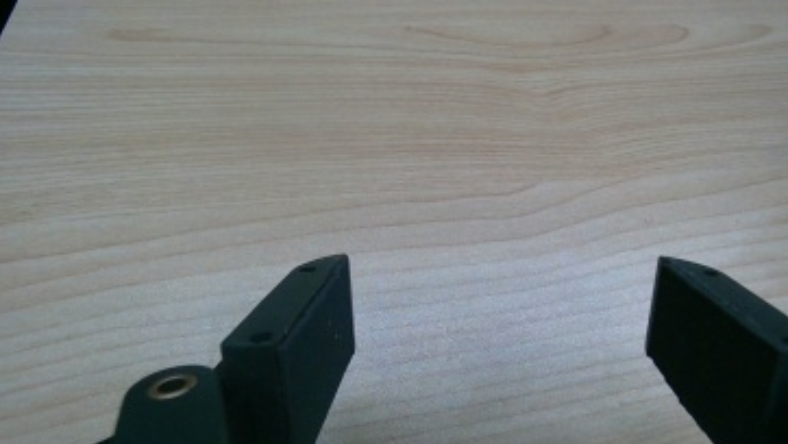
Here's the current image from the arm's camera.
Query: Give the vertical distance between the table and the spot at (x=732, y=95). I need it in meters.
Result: 0.000
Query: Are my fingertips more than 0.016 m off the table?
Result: yep
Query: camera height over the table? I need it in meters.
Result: 0.125
